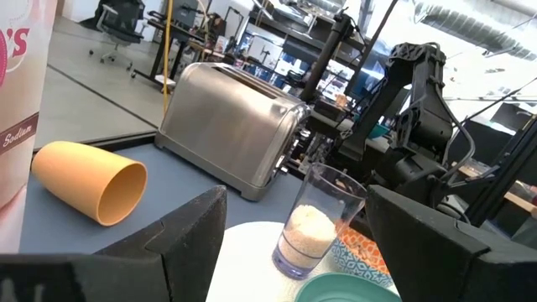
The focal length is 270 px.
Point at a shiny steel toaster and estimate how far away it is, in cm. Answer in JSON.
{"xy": [236, 126], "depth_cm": 50.5}
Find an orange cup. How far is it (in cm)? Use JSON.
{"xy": [88, 178], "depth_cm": 29.4}
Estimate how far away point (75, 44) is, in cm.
441.4
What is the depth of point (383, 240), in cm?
9.3
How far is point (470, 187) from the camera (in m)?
0.702
